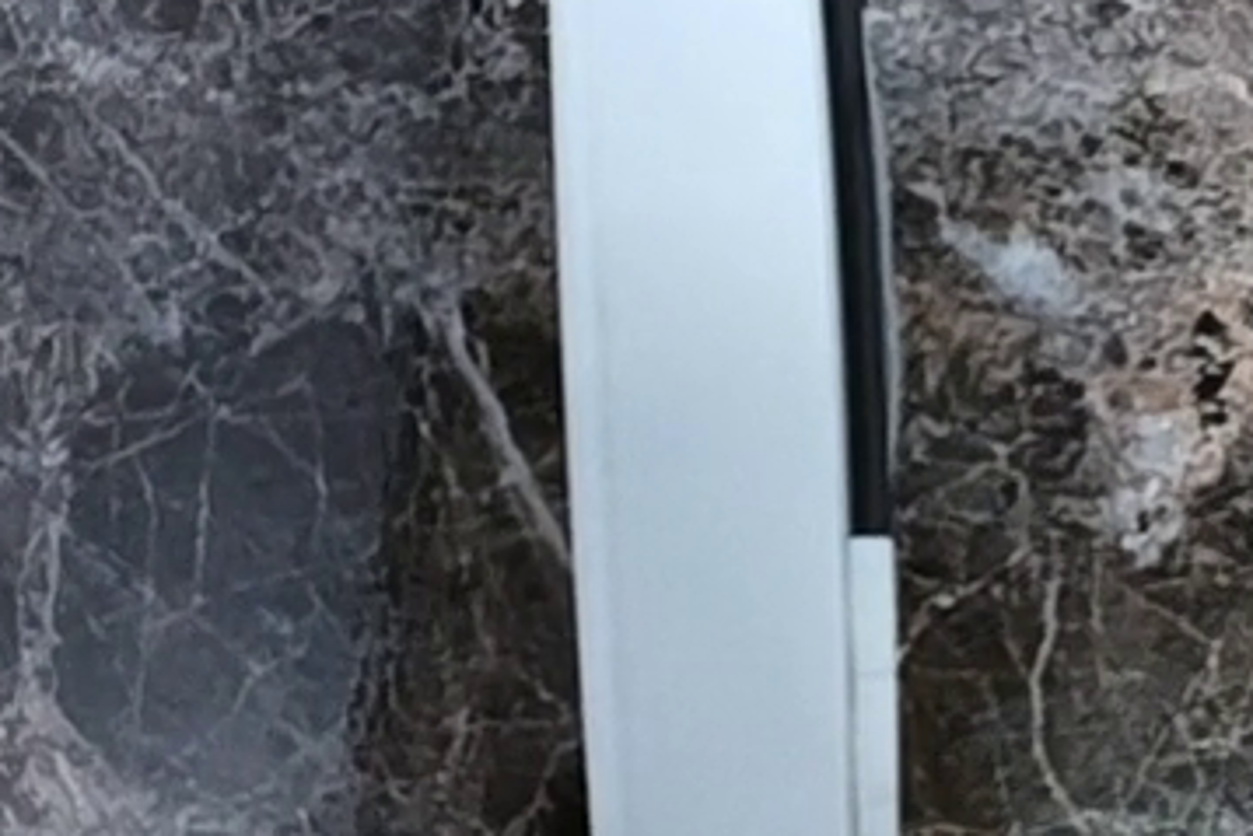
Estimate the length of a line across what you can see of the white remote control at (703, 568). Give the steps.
Physical span ≈ 2.4 cm
Edge pixels: (574, 574), (893, 560)
Apparent span = √((893 − 574)² + (574 − 560)²) = 319 px
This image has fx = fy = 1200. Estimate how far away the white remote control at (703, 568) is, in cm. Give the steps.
Distance from the camera = focal length × physical span ÷ apparent span = 1200 × 2.4 ÷ 319 = 9.0 cm
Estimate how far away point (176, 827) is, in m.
0.12
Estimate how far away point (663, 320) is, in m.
0.09
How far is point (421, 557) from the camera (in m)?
0.12
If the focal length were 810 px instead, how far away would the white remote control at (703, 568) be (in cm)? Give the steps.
Distance from the camera = focal length × physical span ÷ apparent span = 810 × 2.4 ÷ 319 = 6.1 cm
